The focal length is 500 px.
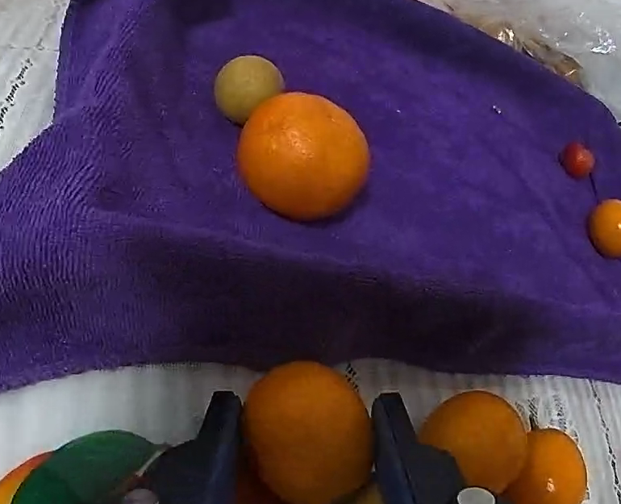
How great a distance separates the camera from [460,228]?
0.204m

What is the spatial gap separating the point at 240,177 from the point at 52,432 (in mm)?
103

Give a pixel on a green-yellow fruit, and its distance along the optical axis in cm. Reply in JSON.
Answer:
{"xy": [248, 88], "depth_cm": 17.1}

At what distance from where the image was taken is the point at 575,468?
127mm

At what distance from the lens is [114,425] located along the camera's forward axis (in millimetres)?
111

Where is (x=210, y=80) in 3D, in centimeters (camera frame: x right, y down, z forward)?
(-4.2, -7.2, 19.6)

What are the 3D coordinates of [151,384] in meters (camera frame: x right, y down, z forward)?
(-0.042, 0.034, 0.122)

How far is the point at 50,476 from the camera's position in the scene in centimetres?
9.7

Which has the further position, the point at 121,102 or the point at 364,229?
the point at 364,229

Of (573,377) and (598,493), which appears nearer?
(598,493)

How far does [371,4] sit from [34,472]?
0.273 meters

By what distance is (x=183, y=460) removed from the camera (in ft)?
0.289

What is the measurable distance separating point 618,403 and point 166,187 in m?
0.213

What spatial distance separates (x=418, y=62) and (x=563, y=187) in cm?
11.6

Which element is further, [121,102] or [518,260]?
[518,260]

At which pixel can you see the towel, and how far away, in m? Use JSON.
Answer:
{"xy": [448, 178], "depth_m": 0.222}

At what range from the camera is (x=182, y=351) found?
0.124m

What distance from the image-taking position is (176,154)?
0.149m

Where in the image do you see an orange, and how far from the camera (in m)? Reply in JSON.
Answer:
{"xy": [306, 431], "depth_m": 0.104}

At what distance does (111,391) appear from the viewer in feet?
0.380
